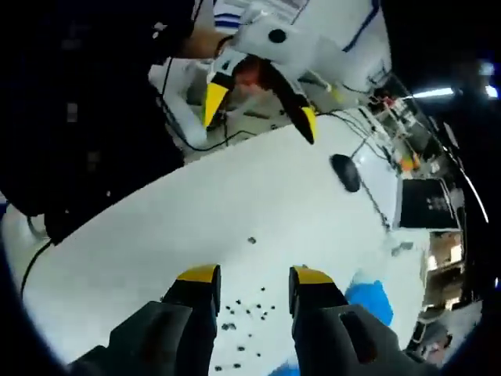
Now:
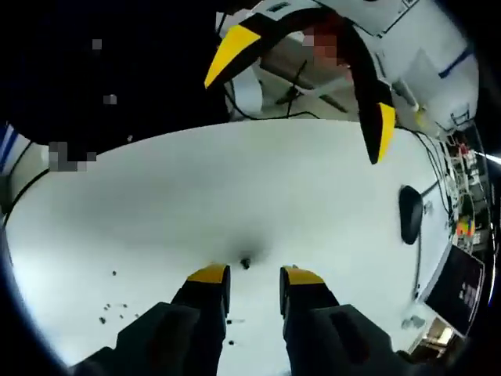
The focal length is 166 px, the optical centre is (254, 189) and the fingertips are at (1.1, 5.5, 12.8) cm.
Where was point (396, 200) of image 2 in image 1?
[331, 169]
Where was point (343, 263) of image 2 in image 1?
[309, 228]
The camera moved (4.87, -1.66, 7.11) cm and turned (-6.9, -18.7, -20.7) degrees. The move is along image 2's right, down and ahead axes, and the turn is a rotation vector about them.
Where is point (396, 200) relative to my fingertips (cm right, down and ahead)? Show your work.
Match in image 1: (331, 169)
Lens distortion: too large to triangulate
Depth by eye ≈ 19.2 cm
Right of the camera ≈ 22.8 cm
Down from the camera ≈ 1.9 cm
From the fingertips = (right, down, depth) − fingertips = (22.8, 1.9, 19.2) − (1.1, 5.5, 12.8) = (21.7, -3.6, 6.4) cm
Would the fingertips close on that exact spot? no
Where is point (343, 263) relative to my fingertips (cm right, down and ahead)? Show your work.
Match in image 1: (309, 228)
Lens distortion: too large to triangulate
Depth by eye ≈ 15.4 cm
Right of the camera ≈ 10.0 cm
Down from the camera ≈ 8.4 cm
From the fingertips = (right, down, depth) − fingertips = (10.0, 8.4, 15.4) − (1.1, 5.5, 12.8) = (8.9, 2.9, 2.6) cm
Would the fingertips close on that exact spot? no
